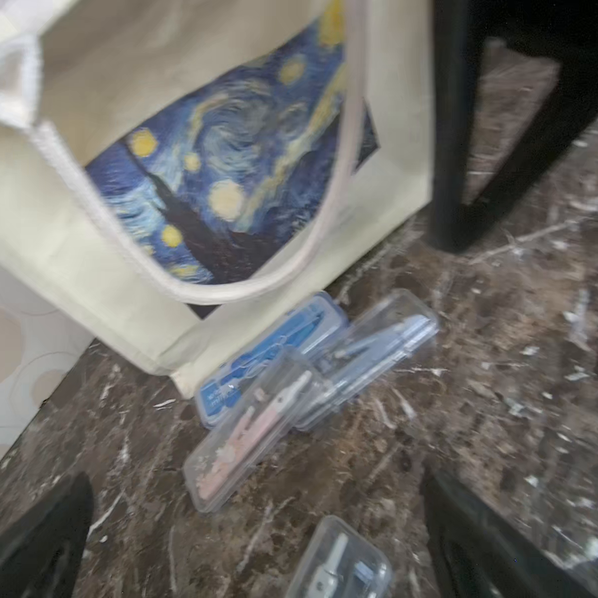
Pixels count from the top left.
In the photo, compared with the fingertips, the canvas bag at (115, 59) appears higher.
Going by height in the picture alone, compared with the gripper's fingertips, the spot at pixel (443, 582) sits lower.
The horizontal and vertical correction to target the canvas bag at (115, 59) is 7 cm to the left and 11 cm up.
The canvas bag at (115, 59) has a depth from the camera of 17 cm.
